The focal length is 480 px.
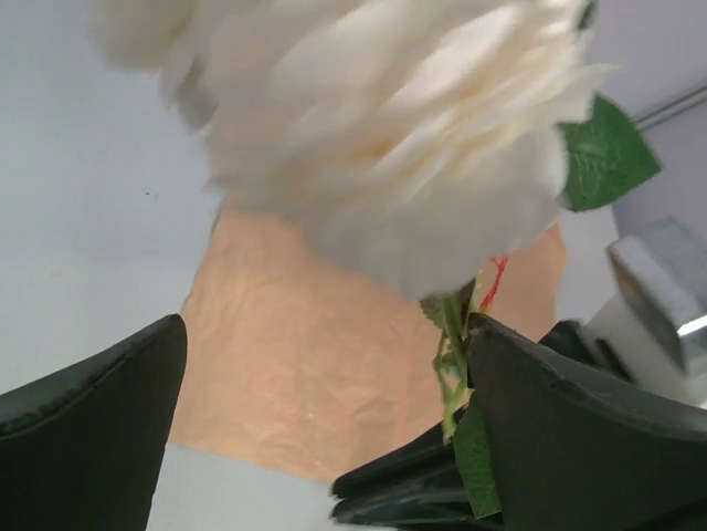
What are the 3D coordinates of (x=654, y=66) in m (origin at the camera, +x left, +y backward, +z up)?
(-0.491, -0.798, 0.325)

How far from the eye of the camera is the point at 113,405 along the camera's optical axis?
0.315 ft

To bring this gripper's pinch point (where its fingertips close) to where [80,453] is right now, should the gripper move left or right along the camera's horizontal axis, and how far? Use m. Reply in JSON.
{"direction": "left", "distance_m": 0.041}

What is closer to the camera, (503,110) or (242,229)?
(503,110)

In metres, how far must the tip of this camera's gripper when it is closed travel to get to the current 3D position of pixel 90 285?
0.34

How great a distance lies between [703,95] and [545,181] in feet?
3.27

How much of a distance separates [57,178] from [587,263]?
0.81 m

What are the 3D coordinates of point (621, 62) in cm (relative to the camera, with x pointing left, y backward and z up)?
(-42.5, -77.4, 32.3)

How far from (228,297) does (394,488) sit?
313mm

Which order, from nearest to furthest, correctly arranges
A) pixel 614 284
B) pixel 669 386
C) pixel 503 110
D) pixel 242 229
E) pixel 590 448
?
pixel 590 448, pixel 503 110, pixel 669 386, pixel 242 229, pixel 614 284

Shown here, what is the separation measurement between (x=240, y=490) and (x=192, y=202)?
28.2 centimetres

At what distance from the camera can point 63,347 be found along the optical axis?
1.249ft

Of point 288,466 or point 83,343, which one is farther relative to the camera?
point 288,466

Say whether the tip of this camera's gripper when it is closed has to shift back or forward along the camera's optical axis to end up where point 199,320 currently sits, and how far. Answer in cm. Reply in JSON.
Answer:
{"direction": "forward", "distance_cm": 30.0}

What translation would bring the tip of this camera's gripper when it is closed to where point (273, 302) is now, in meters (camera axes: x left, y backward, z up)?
(0.076, -0.349, -0.021)

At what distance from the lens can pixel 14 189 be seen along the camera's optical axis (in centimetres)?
39.2

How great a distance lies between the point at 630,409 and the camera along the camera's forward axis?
0.08 m

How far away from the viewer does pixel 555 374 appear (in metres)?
0.10

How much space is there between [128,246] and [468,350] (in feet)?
1.24

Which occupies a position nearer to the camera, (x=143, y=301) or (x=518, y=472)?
(x=518, y=472)

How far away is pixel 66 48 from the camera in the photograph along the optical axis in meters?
0.45

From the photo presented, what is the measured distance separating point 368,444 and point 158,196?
339 millimetres

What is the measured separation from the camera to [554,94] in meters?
0.11

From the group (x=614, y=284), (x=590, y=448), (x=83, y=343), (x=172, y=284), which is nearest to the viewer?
(x=590, y=448)

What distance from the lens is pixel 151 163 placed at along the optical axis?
18.35 inches

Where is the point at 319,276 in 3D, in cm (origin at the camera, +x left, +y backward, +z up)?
(3.9, -53.9, -1.2)

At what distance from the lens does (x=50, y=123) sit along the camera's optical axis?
0.42 meters
